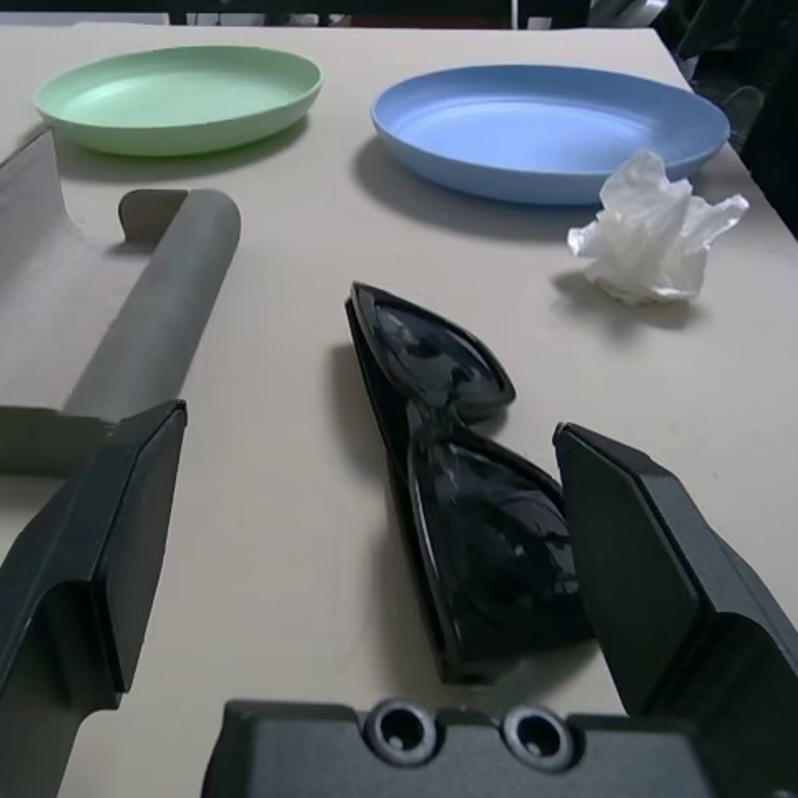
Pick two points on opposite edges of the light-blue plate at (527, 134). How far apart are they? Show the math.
Real span: about 17.4 cm
Edge pixels: (379, 134), (729, 134)
Apparent span = 729 - 379 = 350 px
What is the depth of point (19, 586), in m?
0.077
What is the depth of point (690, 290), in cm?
24.4
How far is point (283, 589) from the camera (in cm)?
16.4
